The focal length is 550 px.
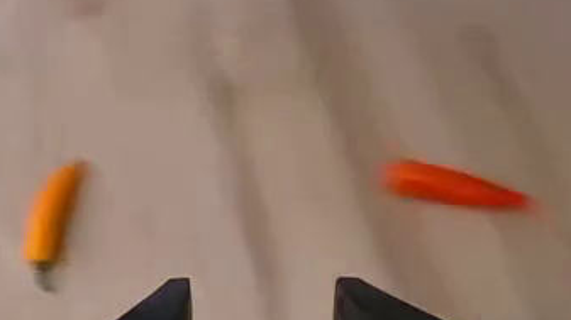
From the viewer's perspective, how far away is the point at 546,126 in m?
0.239

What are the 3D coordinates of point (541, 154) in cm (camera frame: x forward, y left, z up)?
(23.3, -10.0, 0.1)

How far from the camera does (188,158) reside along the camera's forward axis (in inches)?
9.68

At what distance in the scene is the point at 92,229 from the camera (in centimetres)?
23.4

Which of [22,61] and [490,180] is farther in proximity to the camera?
[22,61]

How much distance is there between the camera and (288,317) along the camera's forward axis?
0.210m

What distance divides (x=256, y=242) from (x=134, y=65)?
11.4cm

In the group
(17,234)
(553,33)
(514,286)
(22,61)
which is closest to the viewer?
(514,286)

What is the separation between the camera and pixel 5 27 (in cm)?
29.3

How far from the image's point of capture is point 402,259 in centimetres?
21.7

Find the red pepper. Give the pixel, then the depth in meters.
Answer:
[453,185], 0.220 meters

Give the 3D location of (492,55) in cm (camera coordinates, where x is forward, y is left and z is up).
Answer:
(25.6, -8.8, 4.4)

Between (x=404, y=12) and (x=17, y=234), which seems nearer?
(x=17, y=234)

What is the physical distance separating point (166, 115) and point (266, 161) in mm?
54

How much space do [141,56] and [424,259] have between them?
0.165 metres

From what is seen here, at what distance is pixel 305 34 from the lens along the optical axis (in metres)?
0.271

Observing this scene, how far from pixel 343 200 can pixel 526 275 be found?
73 mm

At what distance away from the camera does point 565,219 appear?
22.0cm
